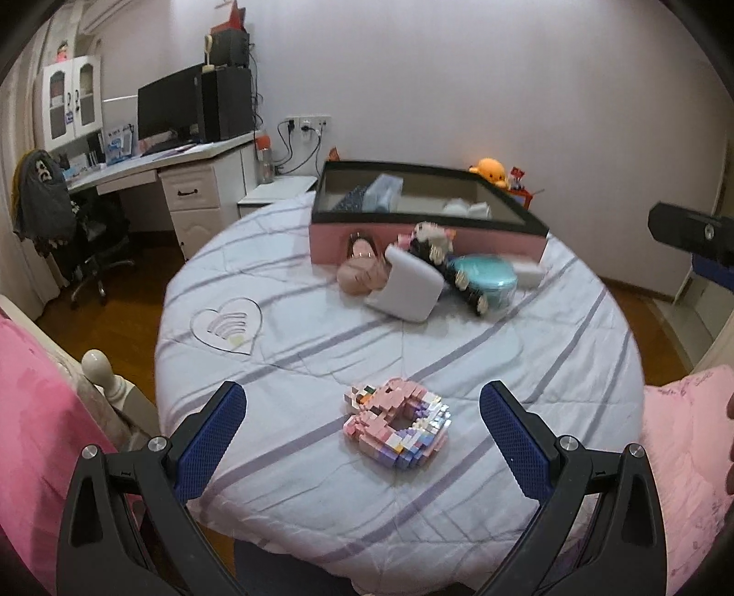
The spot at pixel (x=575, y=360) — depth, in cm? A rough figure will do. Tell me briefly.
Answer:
The spot at pixel (x=575, y=360) appears at a camera distance of 20 centimeters.
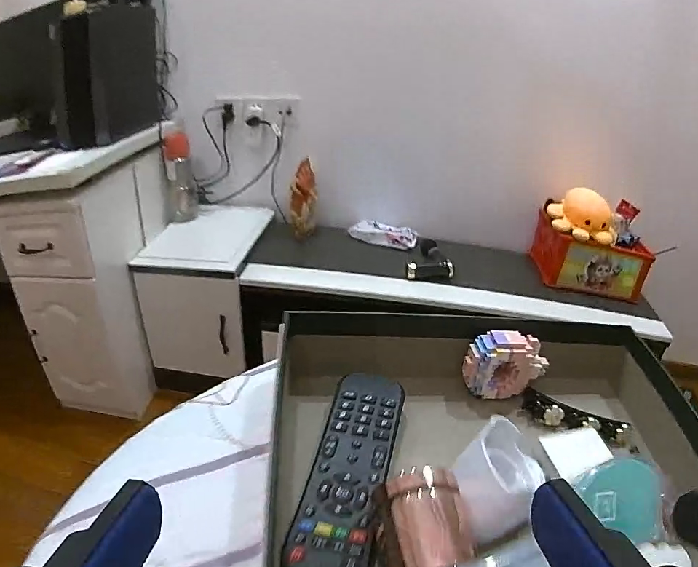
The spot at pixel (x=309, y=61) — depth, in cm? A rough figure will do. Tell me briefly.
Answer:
The spot at pixel (x=309, y=61) appears at a camera distance of 115 centimeters.
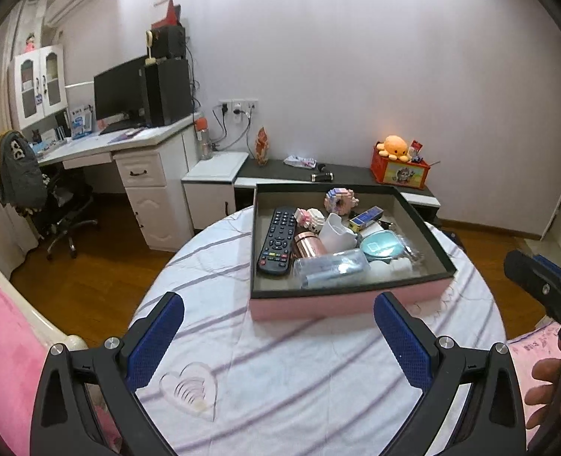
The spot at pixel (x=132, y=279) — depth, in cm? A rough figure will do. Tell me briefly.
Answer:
The spot at pixel (x=132, y=279) appears at a camera distance of 113 centimeters.
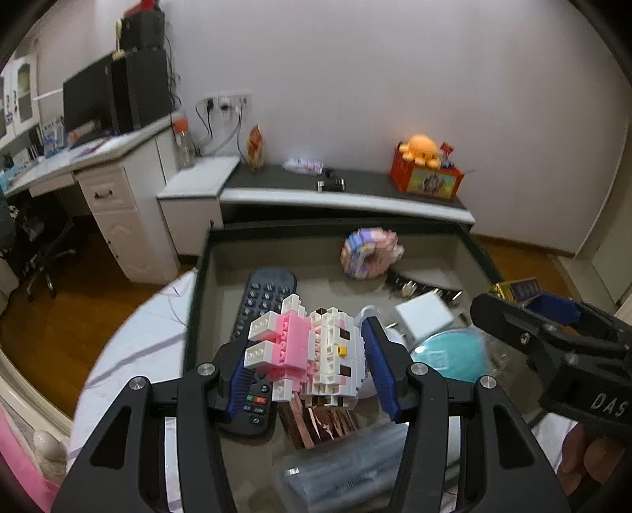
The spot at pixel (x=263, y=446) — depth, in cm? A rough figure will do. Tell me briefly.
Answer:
The spot at pixel (x=263, y=446) appears at a camera distance of 13 centimeters.
